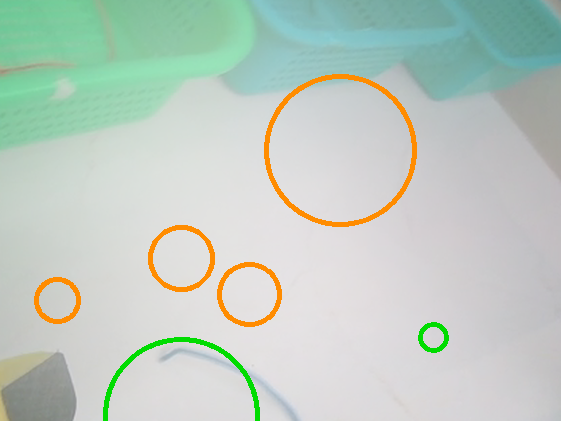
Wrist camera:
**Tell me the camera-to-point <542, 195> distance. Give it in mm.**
608 millimetres

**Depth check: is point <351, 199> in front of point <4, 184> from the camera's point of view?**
no

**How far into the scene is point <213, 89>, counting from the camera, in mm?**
438 millimetres

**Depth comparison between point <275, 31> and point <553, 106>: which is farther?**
point <553, 106>

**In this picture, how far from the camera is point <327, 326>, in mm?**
367 millimetres

